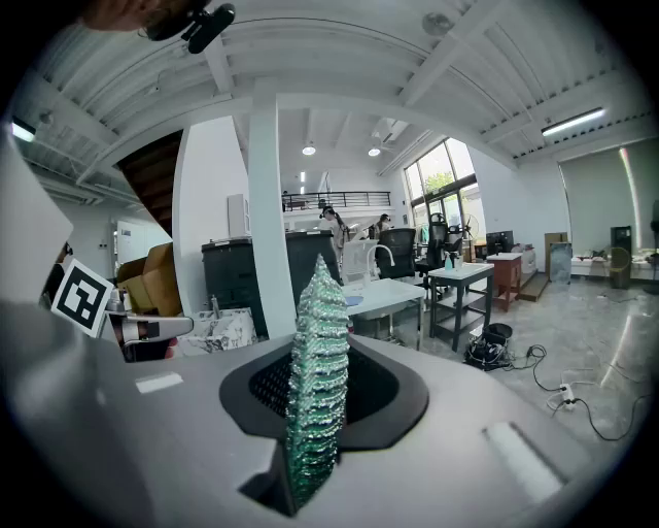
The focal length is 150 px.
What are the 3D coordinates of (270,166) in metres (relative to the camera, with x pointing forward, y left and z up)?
(0.983, 0.439, 0.657)

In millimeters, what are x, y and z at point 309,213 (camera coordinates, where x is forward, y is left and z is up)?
(6384, 926, 1853)

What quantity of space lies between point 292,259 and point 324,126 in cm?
568.1

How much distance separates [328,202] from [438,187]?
4.39 meters

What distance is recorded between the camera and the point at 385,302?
36.21 inches

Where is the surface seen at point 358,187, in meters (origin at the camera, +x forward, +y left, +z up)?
(6.611, -1.242, 3.193)

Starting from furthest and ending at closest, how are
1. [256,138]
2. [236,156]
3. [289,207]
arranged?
[289,207], [236,156], [256,138]

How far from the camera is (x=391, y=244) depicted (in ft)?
5.77

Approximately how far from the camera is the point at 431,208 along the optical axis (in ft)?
17.30

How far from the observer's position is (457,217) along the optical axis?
427.8 cm

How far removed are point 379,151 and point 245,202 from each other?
231.01 inches

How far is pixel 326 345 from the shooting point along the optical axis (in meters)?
0.07

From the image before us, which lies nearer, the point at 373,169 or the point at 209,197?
the point at 209,197

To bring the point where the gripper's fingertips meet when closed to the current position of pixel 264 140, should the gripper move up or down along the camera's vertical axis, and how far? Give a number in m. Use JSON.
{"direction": "up", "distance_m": 0.943}

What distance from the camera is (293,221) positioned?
6.22 meters

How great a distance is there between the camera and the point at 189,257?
1.15 m

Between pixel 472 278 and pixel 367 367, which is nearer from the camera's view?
pixel 367 367

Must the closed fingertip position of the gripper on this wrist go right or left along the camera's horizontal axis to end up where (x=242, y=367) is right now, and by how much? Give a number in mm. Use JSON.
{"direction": "left", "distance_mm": 34}

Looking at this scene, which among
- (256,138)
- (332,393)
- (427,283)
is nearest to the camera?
(332,393)

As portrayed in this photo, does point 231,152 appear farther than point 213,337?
Yes

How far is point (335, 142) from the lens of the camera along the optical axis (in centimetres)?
557.2

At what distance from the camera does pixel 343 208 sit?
6.52 m

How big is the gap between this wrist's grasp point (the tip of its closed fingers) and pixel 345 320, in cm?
3.6

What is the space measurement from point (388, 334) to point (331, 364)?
157.6 cm

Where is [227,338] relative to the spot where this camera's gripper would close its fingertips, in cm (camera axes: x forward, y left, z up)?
(49.9, 48.6, -33.0)

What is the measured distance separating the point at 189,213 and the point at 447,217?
6.64 metres

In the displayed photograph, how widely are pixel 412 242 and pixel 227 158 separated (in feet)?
10.18
